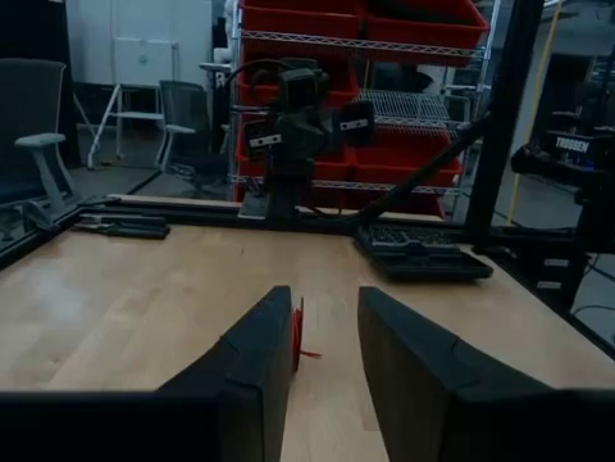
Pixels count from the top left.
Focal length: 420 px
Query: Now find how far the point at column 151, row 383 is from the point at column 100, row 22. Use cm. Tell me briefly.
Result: 497.3 cm
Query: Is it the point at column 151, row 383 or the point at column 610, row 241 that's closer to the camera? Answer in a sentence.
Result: It's the point at column 151, row 383.
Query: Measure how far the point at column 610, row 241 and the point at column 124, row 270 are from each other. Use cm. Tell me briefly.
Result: Straight line: 85.4 cm.
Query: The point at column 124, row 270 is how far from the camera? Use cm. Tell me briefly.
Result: Around 54.9 cm.
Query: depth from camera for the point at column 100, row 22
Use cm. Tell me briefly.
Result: Approximately 424.1 cm.
